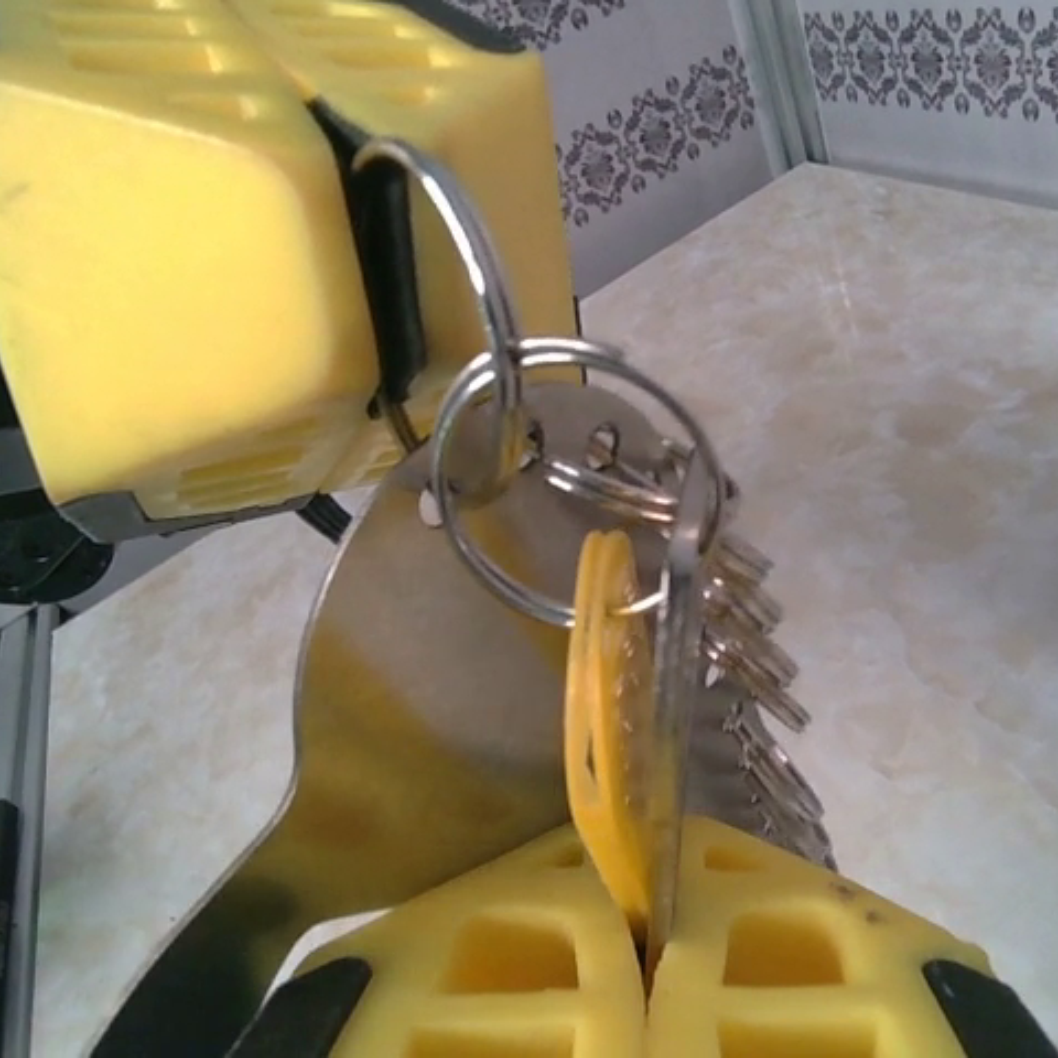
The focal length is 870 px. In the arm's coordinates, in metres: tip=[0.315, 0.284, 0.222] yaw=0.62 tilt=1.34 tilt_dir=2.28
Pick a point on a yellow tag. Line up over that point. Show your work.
Yellow tag: at (598, 706)
Spot straight below the gripper: (652, 865)
Gap right in the image ≈ 0.008 m (measured in the arm's xy plane; from this camera angle, the point appears left of the landing spot)
Gap up in the image ≈ -0.008 m (measured in the arm's xy plane; from this camera angle, the point appears above the landing spot)
Image right, in the arm's axes = (cos(yaw), sin(yaw)) = (cos(0.62), sin(0.62)) = (0.814, 0.581)
Image up, in the arm's axes = (-sin(yaw), cos(yaw)) = (-0.581, 0.814)
Move = gap right × image right + gap up × image up = 0.008 × (0.814, 0.581) + (-0.008) × (-0.581, 0.814) = (0.011, -0.002) m
Target = tip + move = (0.315, 0.284) + (0.011, -0.002) = (0.326, 0.282) m
Length of the move = √(0.011² + (-0.002)²) = 0.011 m
Already lined up (within 0.02 m)? 0.011 < 0.02, so yes
